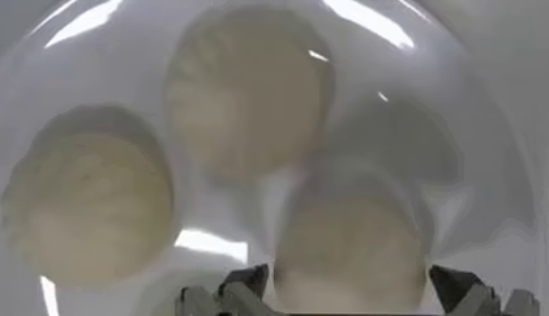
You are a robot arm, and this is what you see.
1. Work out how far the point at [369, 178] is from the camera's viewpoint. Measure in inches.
The point at [369, 178] sits about 9.2 in away.
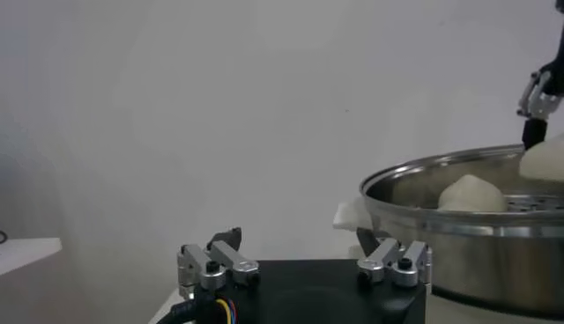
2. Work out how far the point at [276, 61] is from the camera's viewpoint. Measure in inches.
The point at [276, 61] sits about 24.3 in away.
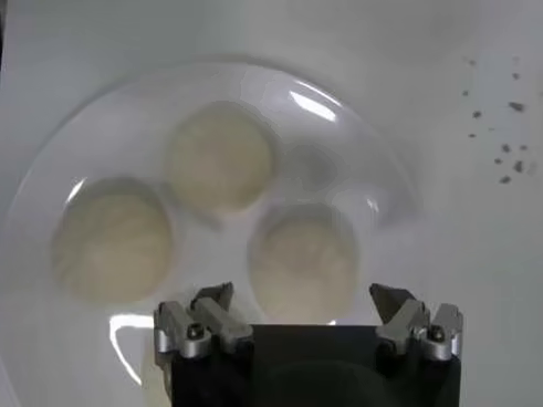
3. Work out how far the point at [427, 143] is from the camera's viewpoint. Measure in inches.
The point at [427, 143] sits about 11.7 in away.
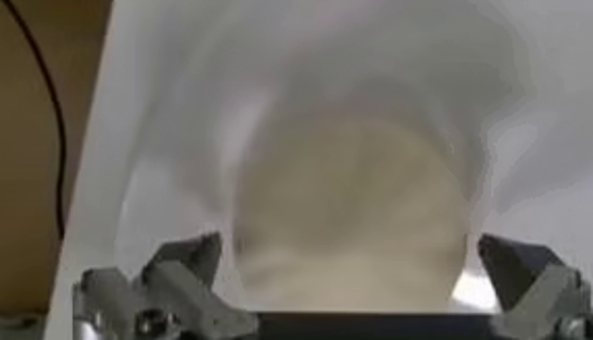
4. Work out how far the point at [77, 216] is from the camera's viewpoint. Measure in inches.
The point at [77, 216] sits about 10.6 in away.
